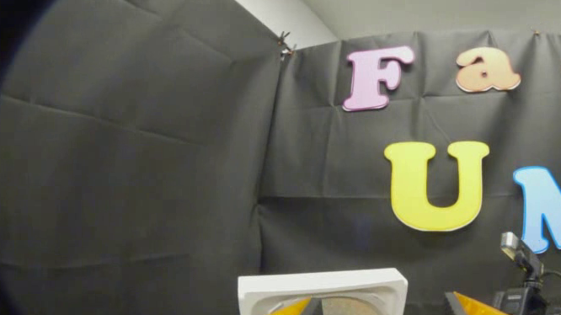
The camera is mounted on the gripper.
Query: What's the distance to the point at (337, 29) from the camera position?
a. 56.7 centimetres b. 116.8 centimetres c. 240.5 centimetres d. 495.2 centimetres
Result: c.
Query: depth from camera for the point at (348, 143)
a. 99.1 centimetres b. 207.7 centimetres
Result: a.
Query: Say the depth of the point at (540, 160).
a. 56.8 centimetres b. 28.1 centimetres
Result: a.
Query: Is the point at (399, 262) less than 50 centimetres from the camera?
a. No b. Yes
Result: a.
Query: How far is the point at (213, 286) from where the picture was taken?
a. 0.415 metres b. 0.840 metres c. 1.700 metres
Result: b.
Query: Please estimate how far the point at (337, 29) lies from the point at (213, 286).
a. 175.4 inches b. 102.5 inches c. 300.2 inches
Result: b.
